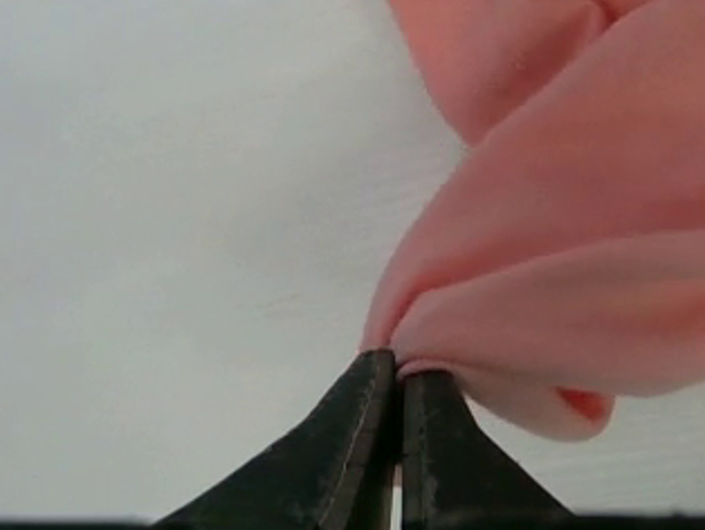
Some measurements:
pixel column 14, row 443 vs pixel column 517, row 346 depth delta (inches) = 5.7
pixel column 551, row 382 distance from lens (inches) = 6.8
pixel column 548, row 257 vs pixel column 416, row 490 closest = pixel column 416, row 490
